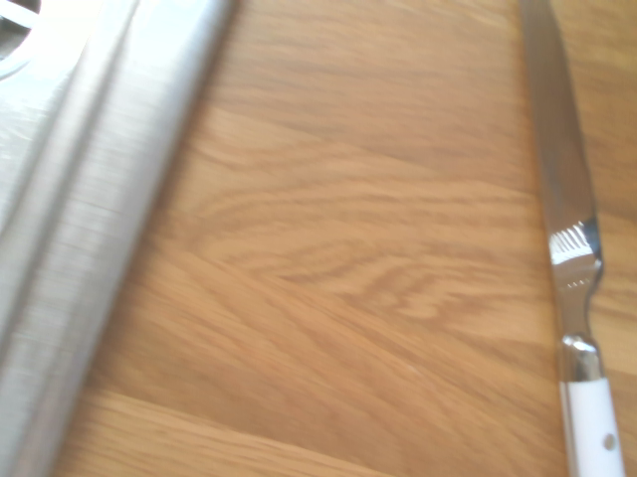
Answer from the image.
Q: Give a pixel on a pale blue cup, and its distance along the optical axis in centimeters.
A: The camera can't see the pale blue cup from here.
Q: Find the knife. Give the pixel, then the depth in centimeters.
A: (567, 179), 21 centimetres
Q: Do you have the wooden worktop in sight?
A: yep
